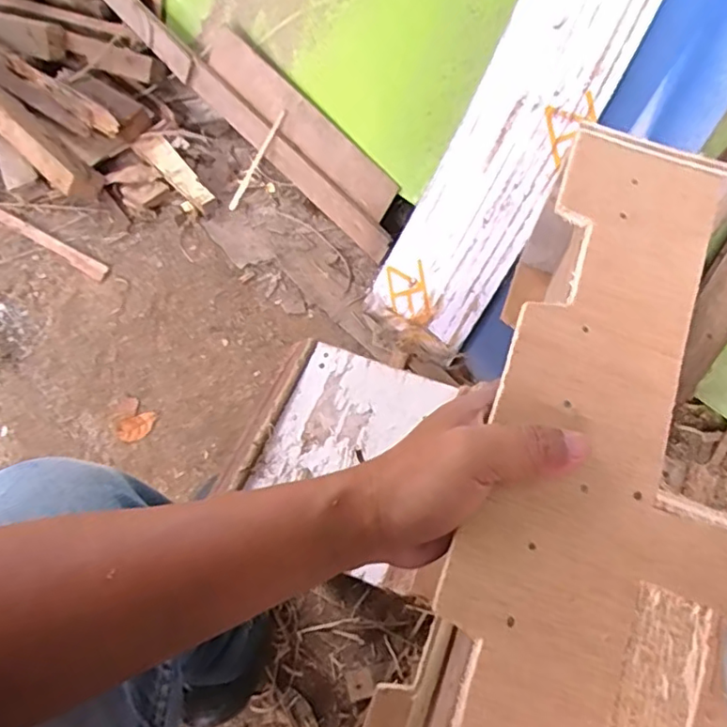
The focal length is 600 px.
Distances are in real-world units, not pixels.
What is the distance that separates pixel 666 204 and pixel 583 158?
0.05m

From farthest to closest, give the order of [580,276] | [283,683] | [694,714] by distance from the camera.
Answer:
1. [283,683]
2. [580,276]
3. [694,714]

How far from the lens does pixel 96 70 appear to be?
3.565 feet

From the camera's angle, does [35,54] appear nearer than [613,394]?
No

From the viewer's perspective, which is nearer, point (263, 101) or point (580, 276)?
point (580, 276)

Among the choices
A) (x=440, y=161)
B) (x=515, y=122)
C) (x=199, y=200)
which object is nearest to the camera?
(x=515, y=122)

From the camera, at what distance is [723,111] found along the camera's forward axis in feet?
2.11

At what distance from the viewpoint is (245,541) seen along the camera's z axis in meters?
0.28

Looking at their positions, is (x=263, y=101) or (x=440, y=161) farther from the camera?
(x=263, y=101)

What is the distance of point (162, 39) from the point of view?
1.09 m

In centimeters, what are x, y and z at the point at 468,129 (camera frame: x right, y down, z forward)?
(14.9, -33.0, 83.0)

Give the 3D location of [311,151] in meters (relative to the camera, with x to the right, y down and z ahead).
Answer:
(-0.085, -0.353, 1.006)

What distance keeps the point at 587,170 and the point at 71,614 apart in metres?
0.34

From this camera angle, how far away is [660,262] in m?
0.31

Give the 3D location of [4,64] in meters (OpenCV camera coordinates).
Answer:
(-0.640, -0.536, 1.129)

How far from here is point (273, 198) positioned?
1.06 m

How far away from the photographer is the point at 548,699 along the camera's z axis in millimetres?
249

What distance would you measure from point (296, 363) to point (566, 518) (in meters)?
0.33

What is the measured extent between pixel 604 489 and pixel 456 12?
774 mm

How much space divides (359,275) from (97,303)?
0.42 meters

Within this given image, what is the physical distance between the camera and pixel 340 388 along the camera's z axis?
21.00 inches

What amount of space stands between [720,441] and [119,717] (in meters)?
0.76

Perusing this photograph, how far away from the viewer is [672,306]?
30.3 centimetres
